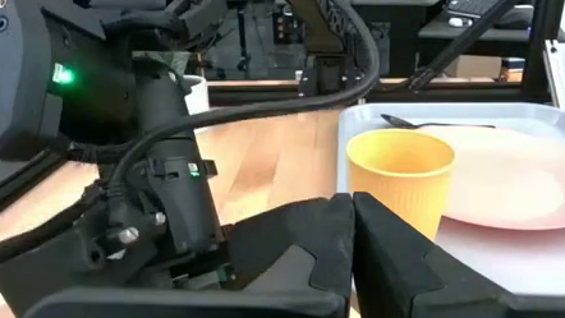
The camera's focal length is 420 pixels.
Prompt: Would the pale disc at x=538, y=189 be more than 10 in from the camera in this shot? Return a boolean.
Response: true

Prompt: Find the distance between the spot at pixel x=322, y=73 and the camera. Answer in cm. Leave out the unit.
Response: 71.9

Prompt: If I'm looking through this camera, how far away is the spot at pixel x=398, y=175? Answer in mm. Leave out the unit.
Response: 262

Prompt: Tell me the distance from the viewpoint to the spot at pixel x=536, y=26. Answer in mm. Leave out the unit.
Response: 650

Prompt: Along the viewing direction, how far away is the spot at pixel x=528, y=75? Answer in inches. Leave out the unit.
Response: 27.0

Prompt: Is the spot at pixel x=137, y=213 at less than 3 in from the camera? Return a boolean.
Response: false

